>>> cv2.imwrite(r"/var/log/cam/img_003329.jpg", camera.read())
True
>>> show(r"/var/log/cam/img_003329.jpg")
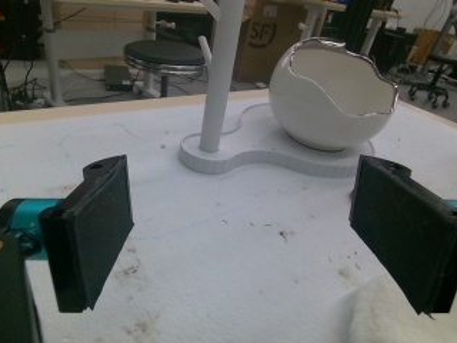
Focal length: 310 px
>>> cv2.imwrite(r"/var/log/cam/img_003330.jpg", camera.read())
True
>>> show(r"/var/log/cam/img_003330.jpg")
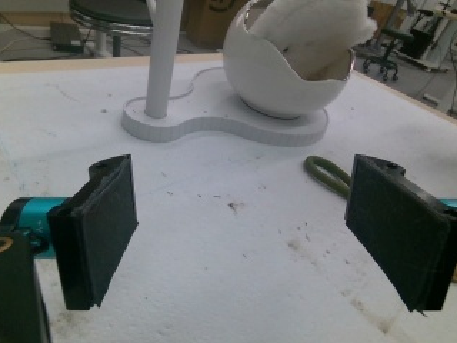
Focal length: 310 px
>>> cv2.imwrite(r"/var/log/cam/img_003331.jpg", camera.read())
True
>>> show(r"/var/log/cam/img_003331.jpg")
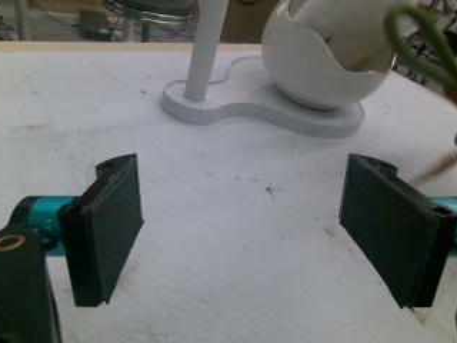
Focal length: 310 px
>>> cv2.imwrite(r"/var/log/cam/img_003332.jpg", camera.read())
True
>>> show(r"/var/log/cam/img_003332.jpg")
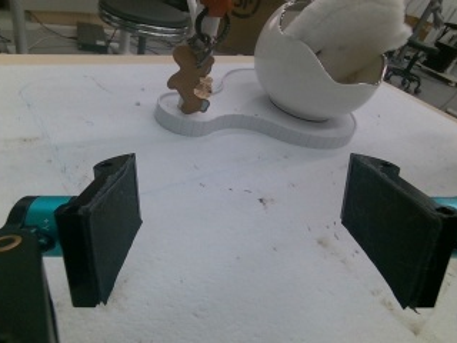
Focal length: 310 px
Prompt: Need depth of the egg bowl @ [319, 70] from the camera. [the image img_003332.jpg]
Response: 284 mm

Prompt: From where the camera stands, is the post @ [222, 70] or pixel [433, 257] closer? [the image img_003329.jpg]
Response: pixel [433, 257]

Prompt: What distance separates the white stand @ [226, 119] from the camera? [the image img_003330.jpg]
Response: 311 mm

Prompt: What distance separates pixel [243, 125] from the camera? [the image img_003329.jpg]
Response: 381 mm

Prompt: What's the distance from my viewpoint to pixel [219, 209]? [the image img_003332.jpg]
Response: 218 mm

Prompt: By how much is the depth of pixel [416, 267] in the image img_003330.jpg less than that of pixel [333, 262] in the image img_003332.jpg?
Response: 131 mm

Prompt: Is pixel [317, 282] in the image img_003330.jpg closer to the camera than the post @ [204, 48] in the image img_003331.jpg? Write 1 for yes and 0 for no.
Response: 1

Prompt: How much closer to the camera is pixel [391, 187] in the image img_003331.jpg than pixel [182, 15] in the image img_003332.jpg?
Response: 1065 mm

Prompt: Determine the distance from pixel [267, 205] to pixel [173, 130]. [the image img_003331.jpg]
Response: 103 mm

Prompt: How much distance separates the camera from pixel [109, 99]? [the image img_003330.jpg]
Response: 311 mm

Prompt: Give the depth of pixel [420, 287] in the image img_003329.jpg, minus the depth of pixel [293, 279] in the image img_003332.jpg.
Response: -113 mm

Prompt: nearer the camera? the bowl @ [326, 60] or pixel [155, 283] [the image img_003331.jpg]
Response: pixel [155, 283]

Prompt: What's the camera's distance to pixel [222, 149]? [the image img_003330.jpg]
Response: 291 mm

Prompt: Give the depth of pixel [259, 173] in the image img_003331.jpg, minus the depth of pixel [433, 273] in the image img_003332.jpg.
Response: 175 mm

